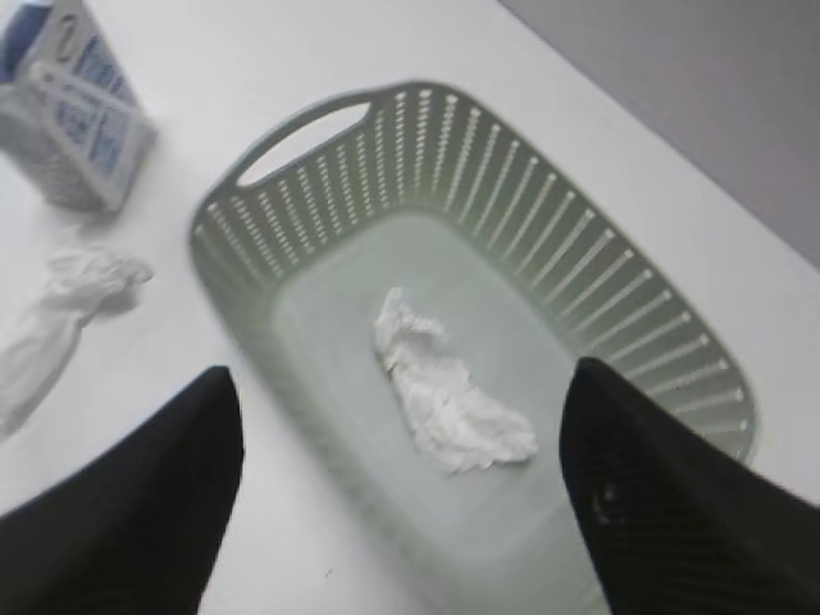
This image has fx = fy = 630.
[INFO] the wad camera range: 29 cm
[INFO] the wad side relative to gripper (left/right): right
